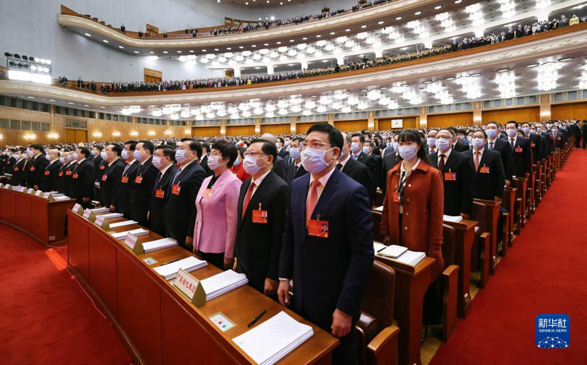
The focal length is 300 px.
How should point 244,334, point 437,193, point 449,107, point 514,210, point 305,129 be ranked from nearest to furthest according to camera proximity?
1. point 244,334
2. point 437,193
3. point 514,210
4. point 449,107
5. point 305,129

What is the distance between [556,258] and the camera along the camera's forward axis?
350 centimetres

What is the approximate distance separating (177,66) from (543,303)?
103ft

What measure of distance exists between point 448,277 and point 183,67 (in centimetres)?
3143

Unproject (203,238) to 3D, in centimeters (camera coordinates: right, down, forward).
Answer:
(-74, 46, 244)

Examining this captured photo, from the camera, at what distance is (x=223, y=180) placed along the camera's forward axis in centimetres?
243

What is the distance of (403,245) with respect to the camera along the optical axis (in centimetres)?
241

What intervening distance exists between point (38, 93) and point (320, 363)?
20831mm

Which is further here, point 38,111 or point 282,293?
point 38,111

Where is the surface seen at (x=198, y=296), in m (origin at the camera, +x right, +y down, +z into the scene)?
(-0.49, 0.58, 1.52)

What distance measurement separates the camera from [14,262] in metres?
4.31

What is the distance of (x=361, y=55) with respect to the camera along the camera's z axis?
2367 centimetres

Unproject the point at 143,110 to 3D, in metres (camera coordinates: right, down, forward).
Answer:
(-11.06, -5.30, 21.91)

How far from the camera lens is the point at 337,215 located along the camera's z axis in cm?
143

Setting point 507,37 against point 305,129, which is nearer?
point 507,37

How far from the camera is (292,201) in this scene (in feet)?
5.37

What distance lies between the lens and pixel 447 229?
2.36 metres

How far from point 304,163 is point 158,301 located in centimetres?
127

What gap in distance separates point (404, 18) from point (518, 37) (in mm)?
8673

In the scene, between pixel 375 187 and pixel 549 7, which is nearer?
pixel 375 187

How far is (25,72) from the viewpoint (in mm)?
16047

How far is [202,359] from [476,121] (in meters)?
22.5

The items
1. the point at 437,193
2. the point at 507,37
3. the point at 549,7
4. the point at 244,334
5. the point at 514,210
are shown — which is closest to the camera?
the point at 244,334
